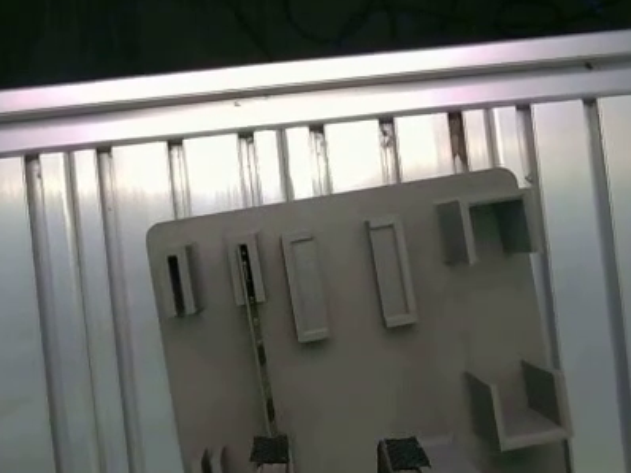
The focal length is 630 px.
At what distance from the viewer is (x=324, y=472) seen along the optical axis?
1.131 feet

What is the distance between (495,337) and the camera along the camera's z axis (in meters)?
0.351

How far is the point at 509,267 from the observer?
1.159 feet

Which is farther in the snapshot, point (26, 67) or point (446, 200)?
point (26, 67)

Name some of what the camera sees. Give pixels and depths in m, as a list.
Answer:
- grey fixture plate (427, 376): 0.348 m

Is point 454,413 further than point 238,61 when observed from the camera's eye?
No

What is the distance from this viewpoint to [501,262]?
0.353 m

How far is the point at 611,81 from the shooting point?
1.198 feet

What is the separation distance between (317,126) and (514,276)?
13.9 cm

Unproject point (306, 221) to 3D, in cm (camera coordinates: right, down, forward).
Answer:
(-0.5, -0.8, 34.4)

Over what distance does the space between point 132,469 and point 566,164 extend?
0.984 feet

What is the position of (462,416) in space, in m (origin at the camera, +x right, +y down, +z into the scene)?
(0.081, 0.099, 0.349)

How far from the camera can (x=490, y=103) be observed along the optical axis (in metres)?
0.361

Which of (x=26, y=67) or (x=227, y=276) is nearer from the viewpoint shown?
(x=227, y=276)

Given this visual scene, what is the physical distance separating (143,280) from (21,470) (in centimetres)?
12.4

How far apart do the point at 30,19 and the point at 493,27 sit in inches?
34.98

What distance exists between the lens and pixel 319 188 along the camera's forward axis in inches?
13.96

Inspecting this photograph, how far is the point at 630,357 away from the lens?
1.189 ft
